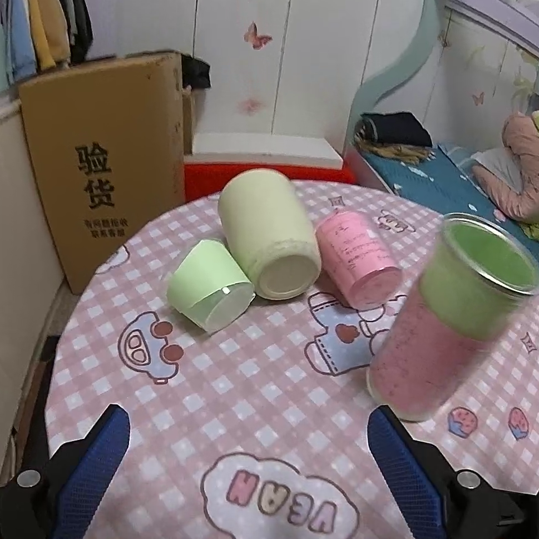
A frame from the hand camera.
Along its longest axis, how long is the pink cup at (360, 265)?
(a) 91 millimeters (b) 54 millimeters

a

Which is nearest the camera out of the pink cup at (360, 265) and the cardboard box at (104, 125)?
(a) the pink cup (b) the cardboard box

a

Based on this photo, what's the distance between the cardboard box at (104, 125) and the tall cup at (478, 276)?
(a) 485 millimeters (b) 957 millimeters (c) 346 millimeters (d) 682 millimeters

b

Give me the range from the camera to the tall cup at (478, 276).
(a) 85 millimeters (b) 133 millimeters

b

